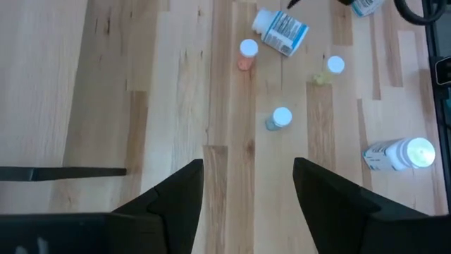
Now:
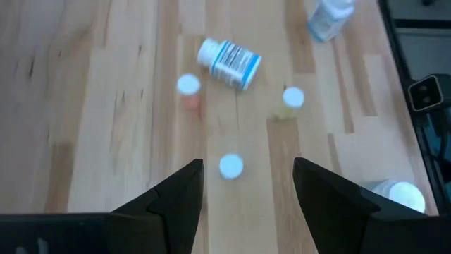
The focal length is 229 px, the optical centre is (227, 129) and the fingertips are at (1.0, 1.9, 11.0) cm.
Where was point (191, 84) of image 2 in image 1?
[252, 47]
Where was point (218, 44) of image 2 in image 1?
[272, 12]
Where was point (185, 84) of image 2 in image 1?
[247, 46]
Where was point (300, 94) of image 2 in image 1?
[341, 62]
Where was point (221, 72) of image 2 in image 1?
[273, 38]
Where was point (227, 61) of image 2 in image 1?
[280, 28]
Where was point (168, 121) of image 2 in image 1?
[224, 78]
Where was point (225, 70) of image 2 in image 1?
[277, 37]
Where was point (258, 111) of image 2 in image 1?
[299, 75]
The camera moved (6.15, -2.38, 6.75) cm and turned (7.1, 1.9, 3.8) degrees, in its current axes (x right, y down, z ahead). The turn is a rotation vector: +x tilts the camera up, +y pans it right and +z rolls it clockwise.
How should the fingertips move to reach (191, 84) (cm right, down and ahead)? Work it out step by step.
Same point in image 1: (252, 47)
Lens distortion: small
Corrected for the turn = (252, 47) rotated by (-7.1, -1.9, -3.8) degrees = (239, 77)
Parallax in x = 239 - 191 = 48 px
Pixels from centre = 239 - 227 = 12 px
Depth = (focal length * move right - pixels from centre * move ahead) / parallax = (229 * 6.15 - 12 * 6.75) / 48 = (1408.35 - 81) / 48 = 1327.35 / 48 = 27.7 cm
Right of the camera = (x - centre x) * depth / focal length = (191 - 227) * 27.7 / 229 = -4.4 cm
Down from the camera = (y - centre y) * depth / focal length = (84 - 129) * 27.7 / 229 = -5.4 cm
Offset = (right, down, depth) - fingertips = (-4.4, -5.4, 27.7) - (1.0, 1.9, 11.0) = (-5.4, -7.3, 16.7) cm
Would the fingertips close on that exact spot? no
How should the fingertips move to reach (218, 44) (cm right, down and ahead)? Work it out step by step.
Same point in image 1: (272, 12)
Lens distortion: small
Corrected for the turn = (272, 12) rotated by (-7.1, -1.9, -3.8) degrees = (256, 44)
Parallax in x = 256 - 218 = 38 px
Pixels from centre = 256 - 227 = 29 px
Depth = (focal length * move right - pixels from centre * move ahead) / parallax = (229 * 6.15 - 29 * 6.75) / 38 = (1408.35 - 195.75) / 38 = 1212.6 / 38 = 31.9 cm
Right of the camera = (x - centre x) * depth / focal length = (218 - 227) * 31.9 / 229 = -1.3 cm
Down from the camera = (y - centre y) * depth / focal length = (44 - 129) * 31.9 / 229 = -11.8 cm
Offset = (right, down, depth) - fingertips = (-1.3, -11.8, 31.9) - (1.0, 1.9, 11.0) = (-2.3, -13.7, 20.9) cm
Would the fingertips close on that exact spot? no
